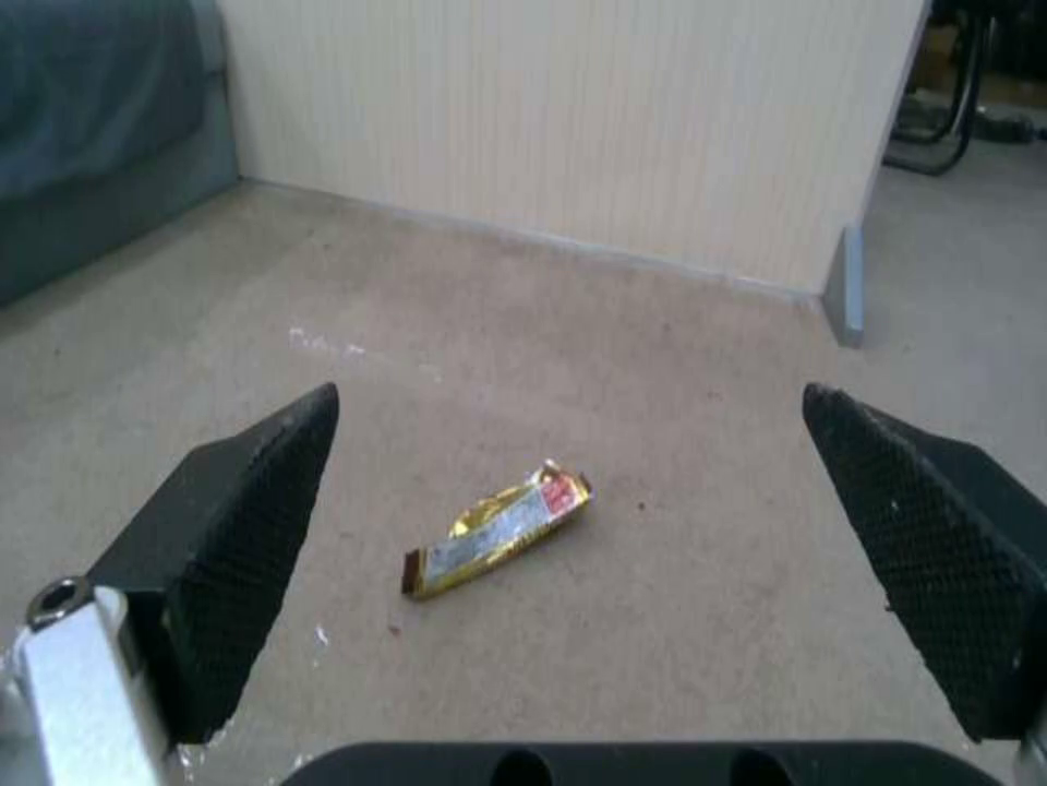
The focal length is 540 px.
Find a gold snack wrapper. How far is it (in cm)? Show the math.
Pixel: (510, 520)
Endpoints: (401, 591), (579, 474)
Span in the image = √((579 − 401)² + (591 − 474)²) = 213 px
True span ≈ 19.1 cm
Depth = focal length × true span / span in the image = 540 × 19.1 / 213 = 48.4 cm
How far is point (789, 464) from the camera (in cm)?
63.3
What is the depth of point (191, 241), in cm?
94.5
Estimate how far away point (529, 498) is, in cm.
51.3
